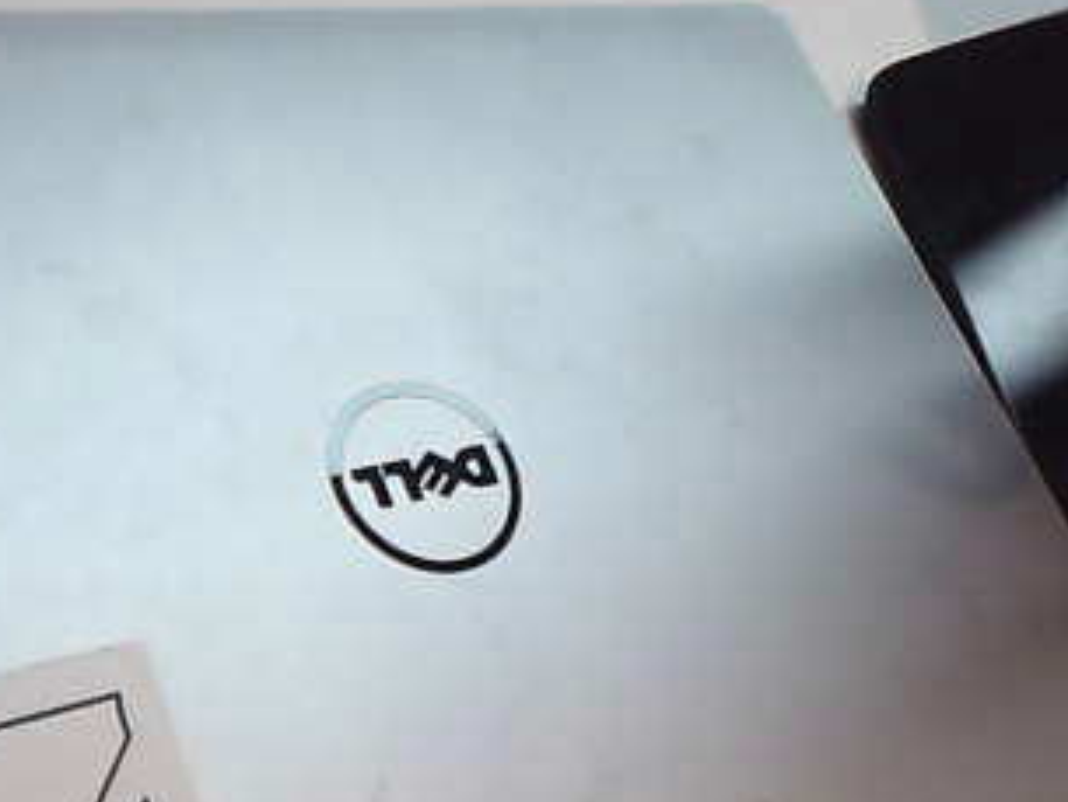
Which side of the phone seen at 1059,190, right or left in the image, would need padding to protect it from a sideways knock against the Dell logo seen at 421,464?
Left

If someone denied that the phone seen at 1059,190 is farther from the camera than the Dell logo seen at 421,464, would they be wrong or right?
Wrong

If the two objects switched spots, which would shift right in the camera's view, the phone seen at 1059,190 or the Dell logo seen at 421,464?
The Dell logo

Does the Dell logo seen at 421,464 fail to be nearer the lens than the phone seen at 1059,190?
No

